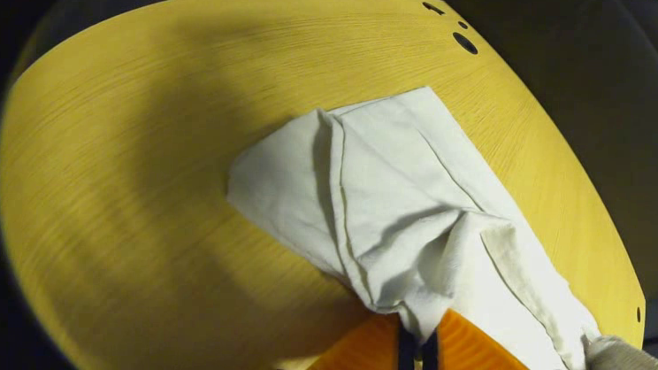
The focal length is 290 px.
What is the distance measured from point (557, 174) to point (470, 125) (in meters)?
0.222

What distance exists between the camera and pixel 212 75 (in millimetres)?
154

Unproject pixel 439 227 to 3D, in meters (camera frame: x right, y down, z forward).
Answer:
(0.060, 0.027, 0.145)

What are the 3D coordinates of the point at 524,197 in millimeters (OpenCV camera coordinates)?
(205, 17, 249)

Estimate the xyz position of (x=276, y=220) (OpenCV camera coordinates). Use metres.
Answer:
(-0.024, 0.018, 0.124)

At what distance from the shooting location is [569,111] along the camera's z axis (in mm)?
384

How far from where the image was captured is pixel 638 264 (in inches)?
15.14

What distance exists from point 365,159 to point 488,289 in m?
0.119

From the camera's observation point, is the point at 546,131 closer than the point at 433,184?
No

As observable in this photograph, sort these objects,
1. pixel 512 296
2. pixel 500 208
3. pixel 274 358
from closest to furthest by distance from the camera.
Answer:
pixel 274 358, pixel 512 296, pixel 500 208

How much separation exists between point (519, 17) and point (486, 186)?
16.60 inches

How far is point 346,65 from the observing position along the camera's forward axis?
0.678 ft

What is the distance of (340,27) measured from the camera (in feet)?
0.766

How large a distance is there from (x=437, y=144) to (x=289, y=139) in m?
0.116

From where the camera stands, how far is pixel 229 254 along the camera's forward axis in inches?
4.51

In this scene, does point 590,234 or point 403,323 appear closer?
point 403,323

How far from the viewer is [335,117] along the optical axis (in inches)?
6.09

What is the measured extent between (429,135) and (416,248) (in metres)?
0.104

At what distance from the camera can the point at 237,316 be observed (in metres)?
0.104

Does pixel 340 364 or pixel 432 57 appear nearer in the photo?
pixel 340 364

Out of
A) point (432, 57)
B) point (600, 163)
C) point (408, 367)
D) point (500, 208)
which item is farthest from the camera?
point (600, 163)

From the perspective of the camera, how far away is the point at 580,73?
0.316m

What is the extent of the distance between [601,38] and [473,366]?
0.543 metres
